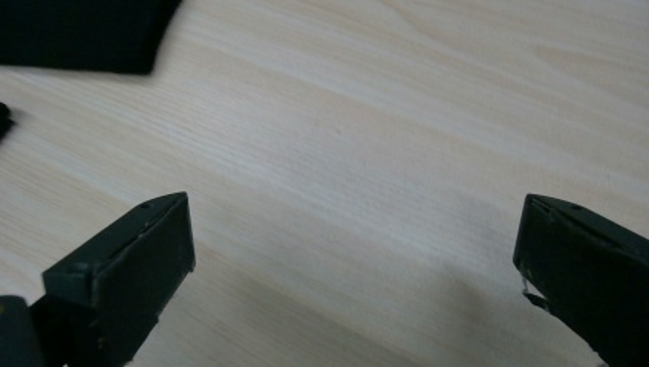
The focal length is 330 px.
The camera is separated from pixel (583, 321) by 6.9cm.
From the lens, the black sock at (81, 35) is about 16.2cm away.
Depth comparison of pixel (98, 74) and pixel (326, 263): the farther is pixel (98, 74).
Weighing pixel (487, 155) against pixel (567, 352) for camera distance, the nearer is pixel (567, 352).
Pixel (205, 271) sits 11.7cm from the camera.
